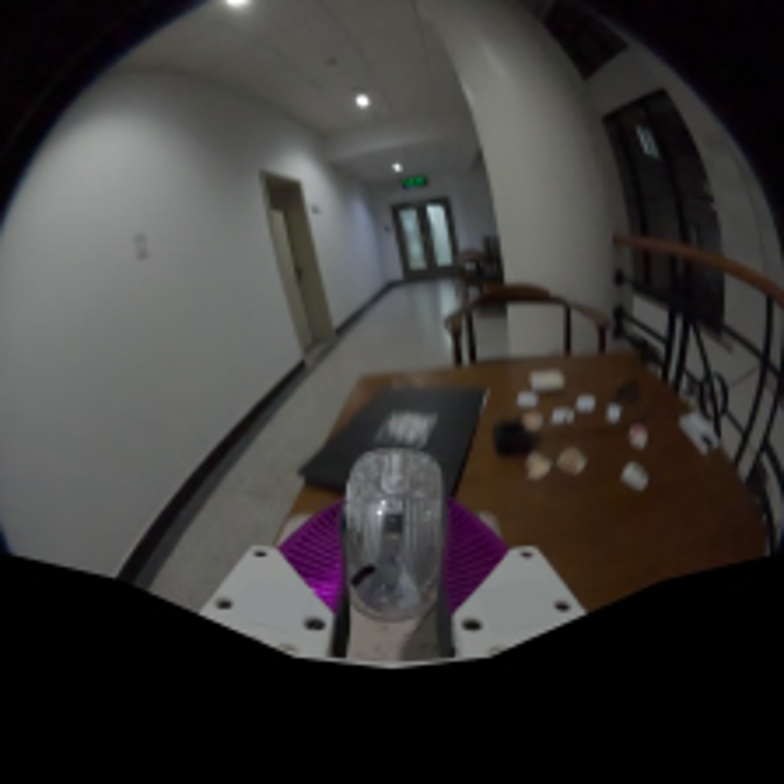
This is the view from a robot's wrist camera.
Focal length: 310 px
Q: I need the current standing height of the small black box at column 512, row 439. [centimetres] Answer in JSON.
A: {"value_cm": 3.1}
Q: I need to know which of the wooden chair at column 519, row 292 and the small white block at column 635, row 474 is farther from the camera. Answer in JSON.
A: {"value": "wooden chair"}
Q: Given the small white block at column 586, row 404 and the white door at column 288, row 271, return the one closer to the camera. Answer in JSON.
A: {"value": "small white block"}
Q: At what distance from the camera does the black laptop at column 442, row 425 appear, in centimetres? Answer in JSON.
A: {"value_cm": 50.0}
